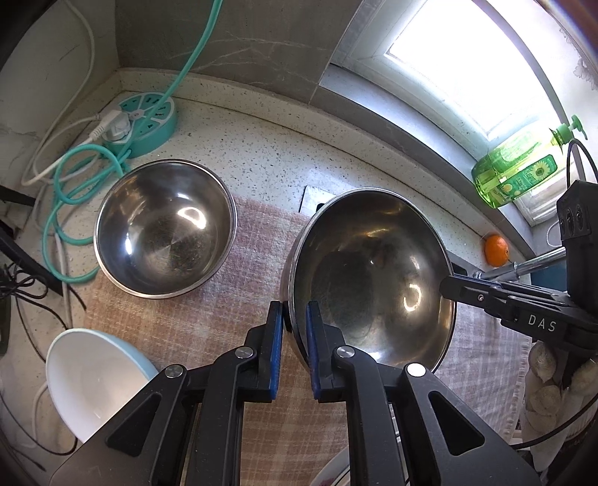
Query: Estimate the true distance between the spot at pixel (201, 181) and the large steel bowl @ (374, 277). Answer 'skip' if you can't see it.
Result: 15.8 cm.
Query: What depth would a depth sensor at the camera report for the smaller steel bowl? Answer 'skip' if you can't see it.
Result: 17.5 cm.
